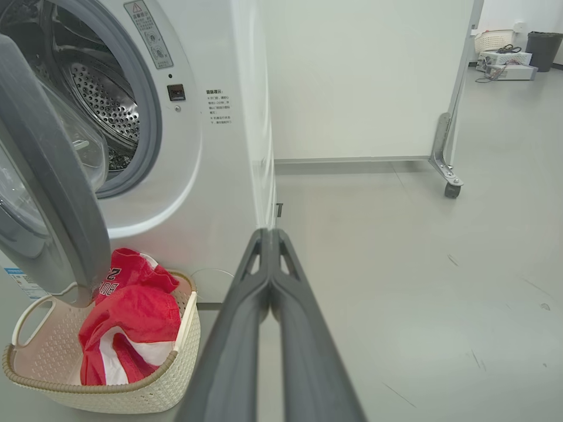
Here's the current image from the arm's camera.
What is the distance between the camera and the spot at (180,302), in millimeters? Maybe 536 millimeters.
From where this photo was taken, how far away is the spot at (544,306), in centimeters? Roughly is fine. Maybe 59 centimeters.
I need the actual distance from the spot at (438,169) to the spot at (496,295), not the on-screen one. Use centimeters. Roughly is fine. My estimate is 49 centimeters.
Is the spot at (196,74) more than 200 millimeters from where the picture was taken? yes
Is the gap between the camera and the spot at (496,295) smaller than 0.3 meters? no
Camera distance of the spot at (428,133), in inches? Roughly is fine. That's 39 inches.
